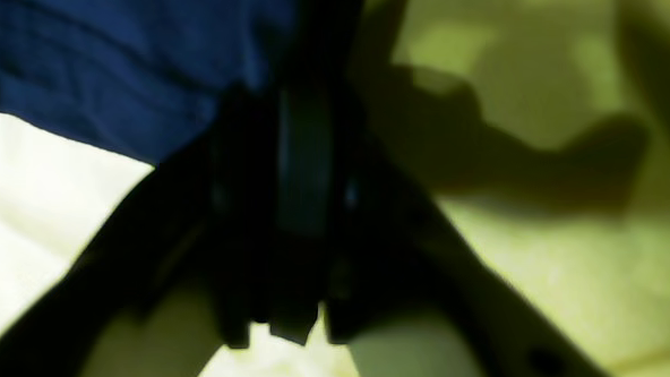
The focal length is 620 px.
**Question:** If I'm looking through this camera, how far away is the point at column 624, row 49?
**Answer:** 9.6 centimeters

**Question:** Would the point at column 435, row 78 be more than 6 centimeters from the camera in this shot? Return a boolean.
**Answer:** True

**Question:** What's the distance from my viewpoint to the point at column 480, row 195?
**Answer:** 11.6 centimeters

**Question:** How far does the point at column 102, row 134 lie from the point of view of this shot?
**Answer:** 14.5 centimeters

